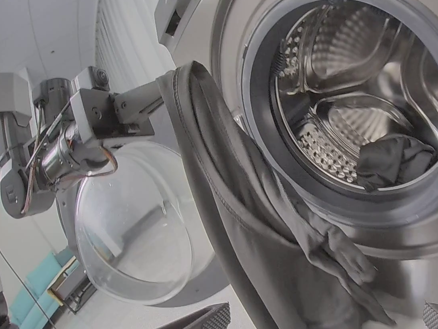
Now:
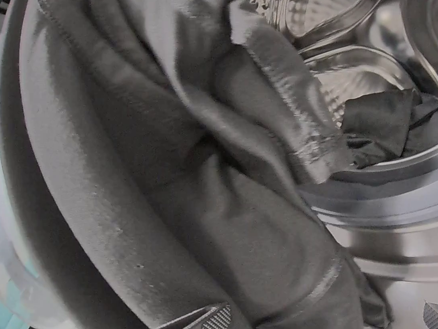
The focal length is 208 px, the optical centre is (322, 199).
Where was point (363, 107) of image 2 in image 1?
[371, 153]
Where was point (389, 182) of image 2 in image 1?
[385, 201]
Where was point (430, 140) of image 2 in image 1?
[414, 172]
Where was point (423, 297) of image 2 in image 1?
[408, 271]
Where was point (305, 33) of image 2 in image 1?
[328, 76]
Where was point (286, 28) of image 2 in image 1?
[312, 71]
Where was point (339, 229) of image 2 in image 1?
[356, 229]
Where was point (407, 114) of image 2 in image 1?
[399, 155]
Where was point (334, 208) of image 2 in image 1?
[353, 217]
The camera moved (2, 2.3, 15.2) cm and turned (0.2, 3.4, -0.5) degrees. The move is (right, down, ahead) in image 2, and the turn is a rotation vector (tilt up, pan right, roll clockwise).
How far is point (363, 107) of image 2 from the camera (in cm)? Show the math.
In image 1: (371, 153)
Lens distortion: too large to triangulate
Depth ≈ 22.7 cm
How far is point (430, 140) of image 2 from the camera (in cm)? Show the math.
In image 1: (414, 172)
Lens distortion: too large to triangulate
Depth ≈ 24.0 cm
